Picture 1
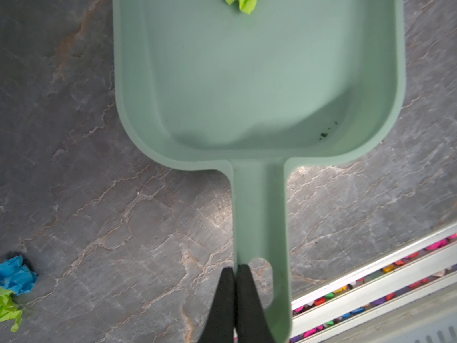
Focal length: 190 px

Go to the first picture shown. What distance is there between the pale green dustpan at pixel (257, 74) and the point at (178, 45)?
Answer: around 5.1 centimetres
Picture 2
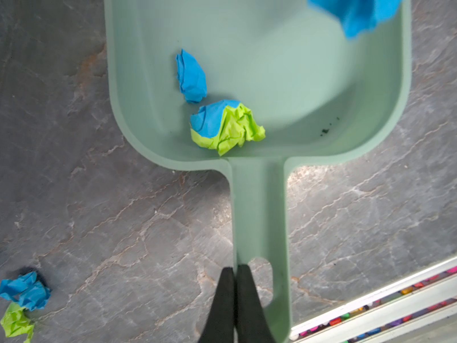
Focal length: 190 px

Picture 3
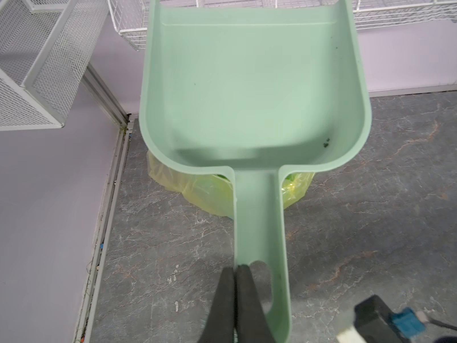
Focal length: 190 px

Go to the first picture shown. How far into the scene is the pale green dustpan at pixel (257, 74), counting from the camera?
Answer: around 12.0 centimetres
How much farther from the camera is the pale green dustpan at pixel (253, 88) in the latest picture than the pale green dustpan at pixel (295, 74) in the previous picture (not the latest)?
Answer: 3.0 centimetres
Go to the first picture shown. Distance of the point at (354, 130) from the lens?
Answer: around 10.8 centimetres
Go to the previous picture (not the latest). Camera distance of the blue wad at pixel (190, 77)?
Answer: around 11.2 centimetres
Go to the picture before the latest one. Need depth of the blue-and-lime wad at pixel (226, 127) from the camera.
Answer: around 10.9 centimetres
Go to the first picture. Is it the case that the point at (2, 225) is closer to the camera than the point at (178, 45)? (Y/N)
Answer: N
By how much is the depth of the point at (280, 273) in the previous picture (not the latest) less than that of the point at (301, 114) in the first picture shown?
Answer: 2.9 centimetres
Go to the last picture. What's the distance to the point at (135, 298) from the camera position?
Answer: around 40.8 centimetres
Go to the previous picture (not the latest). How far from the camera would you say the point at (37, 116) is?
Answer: around 13.2 centimetres
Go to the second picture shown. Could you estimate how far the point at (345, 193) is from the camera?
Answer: around 14.1 centimetres
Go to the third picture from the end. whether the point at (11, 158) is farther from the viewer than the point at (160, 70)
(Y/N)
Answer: Y
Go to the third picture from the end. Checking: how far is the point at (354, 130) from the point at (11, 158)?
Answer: around 23.6 centimetres
